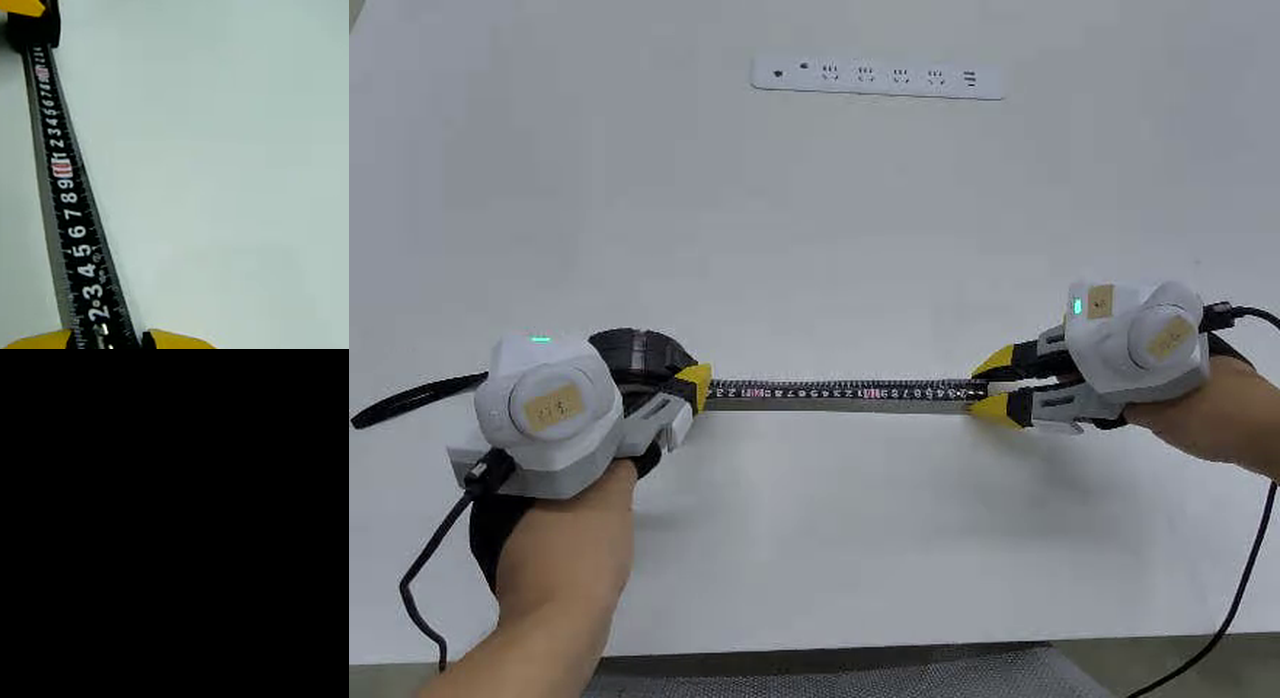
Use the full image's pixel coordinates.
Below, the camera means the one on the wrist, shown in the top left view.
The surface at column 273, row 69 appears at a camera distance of 27.9 centimetres.
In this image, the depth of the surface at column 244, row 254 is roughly 16.3 centimetres.
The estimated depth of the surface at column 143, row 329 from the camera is 13.2 centimetres.
